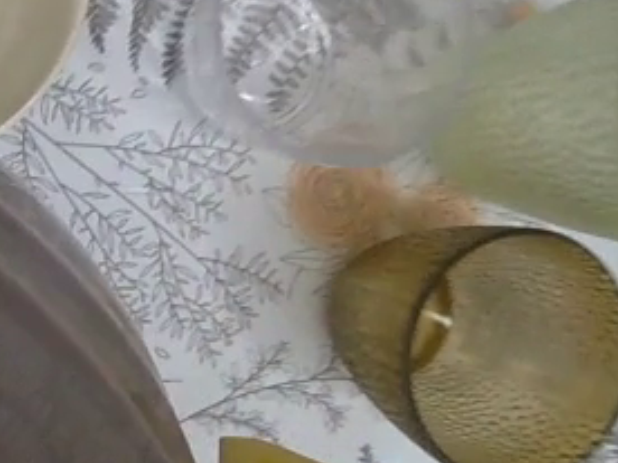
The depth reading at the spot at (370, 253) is 12 inches.
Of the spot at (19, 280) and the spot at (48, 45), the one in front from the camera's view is the spot at (19, 280).
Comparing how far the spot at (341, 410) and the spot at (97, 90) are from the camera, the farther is the spot at (341, 410).
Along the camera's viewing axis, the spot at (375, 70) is 12 inches out.
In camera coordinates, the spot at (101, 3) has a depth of 11 inches.
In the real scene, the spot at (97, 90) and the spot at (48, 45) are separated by 2 inches, point to point.
